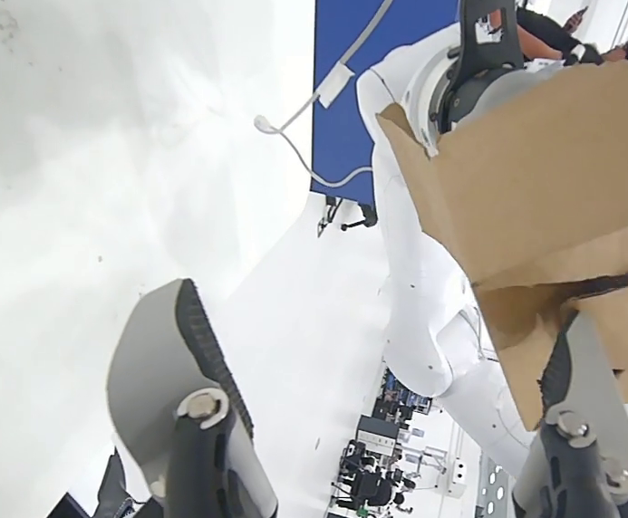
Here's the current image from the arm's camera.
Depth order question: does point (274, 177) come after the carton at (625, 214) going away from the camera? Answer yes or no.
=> Yes.
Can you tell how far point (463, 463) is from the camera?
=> Approx. 623.0cm.
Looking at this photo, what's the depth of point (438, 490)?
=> Approx. 608.4cm.
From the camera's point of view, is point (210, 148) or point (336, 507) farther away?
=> Point (336, 507).
